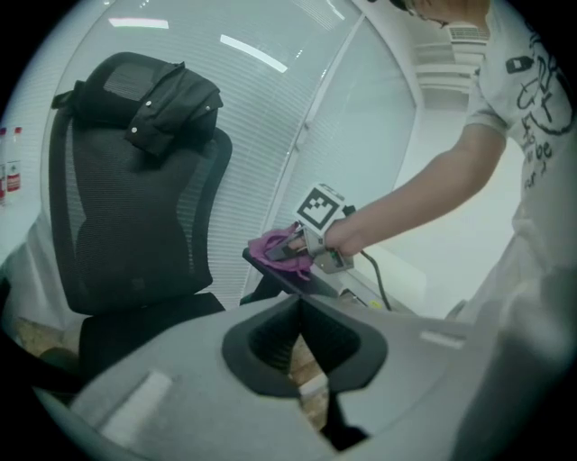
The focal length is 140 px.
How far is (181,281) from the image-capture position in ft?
1.134

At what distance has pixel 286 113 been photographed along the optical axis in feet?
1.499

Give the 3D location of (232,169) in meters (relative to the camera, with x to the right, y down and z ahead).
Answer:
(-0.229, -0.221, 0.463)

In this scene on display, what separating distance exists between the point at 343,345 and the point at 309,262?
22.9 centimetres

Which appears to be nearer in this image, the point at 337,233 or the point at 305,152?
the point at 337,233

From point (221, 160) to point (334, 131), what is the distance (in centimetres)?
55.8

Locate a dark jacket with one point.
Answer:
(159, 94)

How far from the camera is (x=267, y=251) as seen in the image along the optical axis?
284 mm

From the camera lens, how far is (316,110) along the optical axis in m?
0.487

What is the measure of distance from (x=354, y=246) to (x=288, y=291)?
14.8cm

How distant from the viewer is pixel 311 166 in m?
0.617

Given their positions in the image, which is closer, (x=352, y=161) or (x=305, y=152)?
(x=305, y=152)

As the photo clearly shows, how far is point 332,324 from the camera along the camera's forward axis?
2.68 inches

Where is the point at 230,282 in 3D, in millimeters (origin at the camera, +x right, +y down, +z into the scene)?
(-336, 290, 665)

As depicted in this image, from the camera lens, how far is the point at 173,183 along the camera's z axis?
28.5 centimetres

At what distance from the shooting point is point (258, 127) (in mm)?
437

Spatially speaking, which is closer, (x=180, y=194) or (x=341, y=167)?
(x=180, y=194)

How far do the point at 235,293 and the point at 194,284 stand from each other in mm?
385
